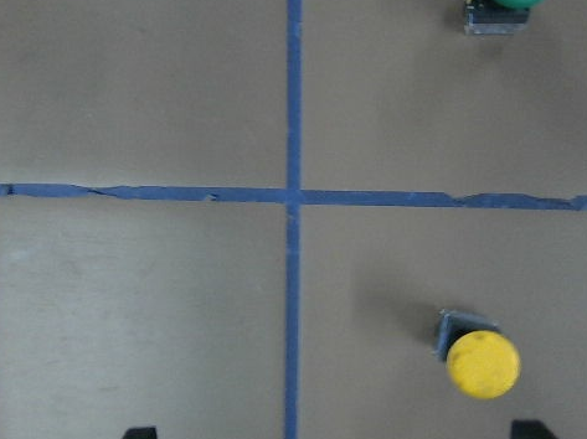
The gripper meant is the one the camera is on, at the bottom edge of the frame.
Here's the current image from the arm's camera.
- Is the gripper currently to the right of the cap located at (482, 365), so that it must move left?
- no
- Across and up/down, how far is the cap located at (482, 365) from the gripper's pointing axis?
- 3.7 inches to the right, then 1.4 inches down
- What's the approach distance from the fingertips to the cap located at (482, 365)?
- approximately 6.2 inches
